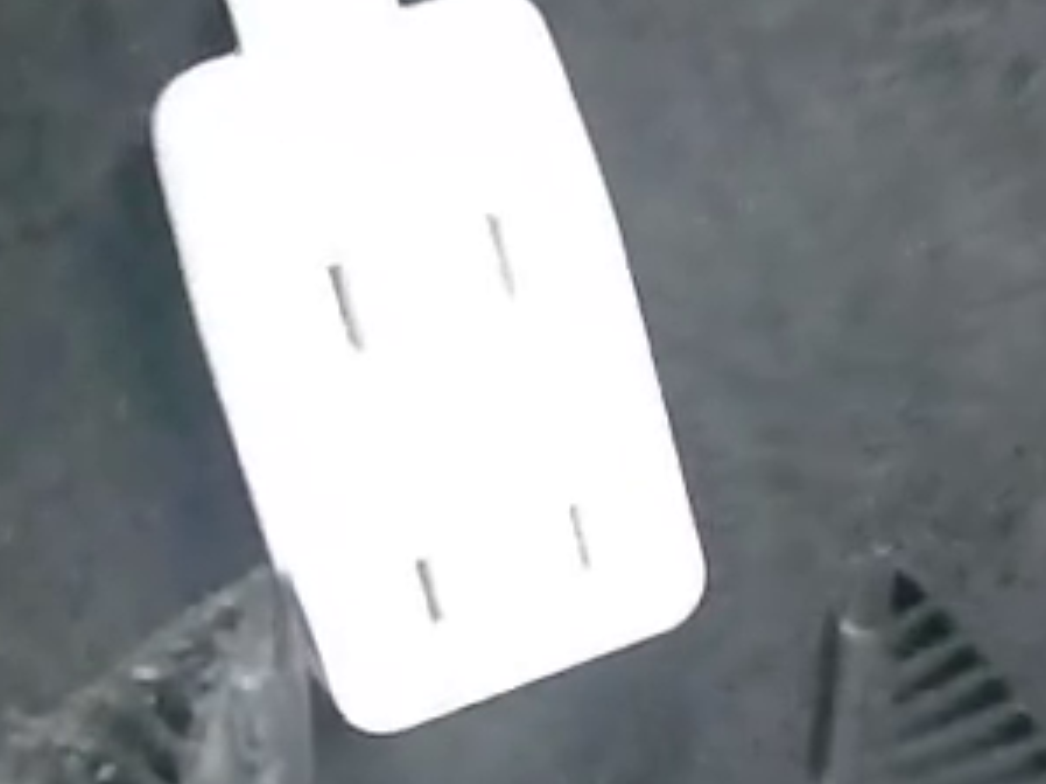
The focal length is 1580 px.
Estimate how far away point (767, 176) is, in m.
0.133
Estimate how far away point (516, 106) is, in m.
0.118
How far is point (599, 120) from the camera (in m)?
0.129
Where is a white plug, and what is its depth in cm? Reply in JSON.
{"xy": [383, 190], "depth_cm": 11.7}
